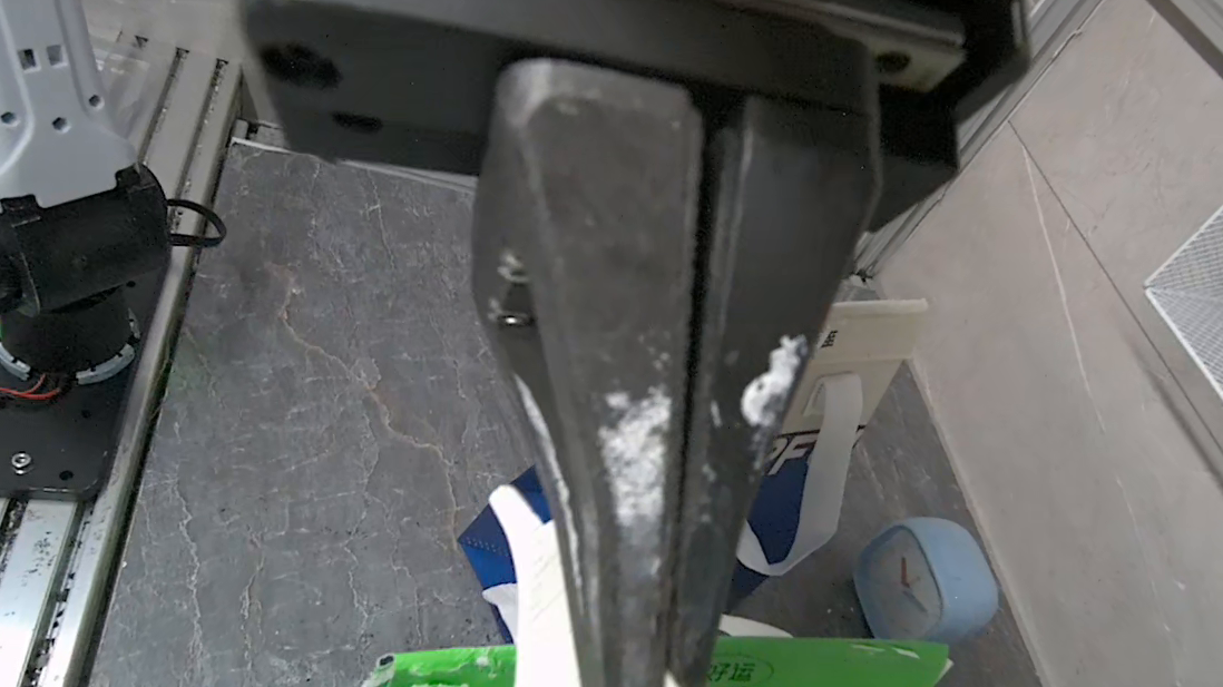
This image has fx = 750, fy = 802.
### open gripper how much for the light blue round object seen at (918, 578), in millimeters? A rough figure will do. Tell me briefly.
About 106 millimetres.

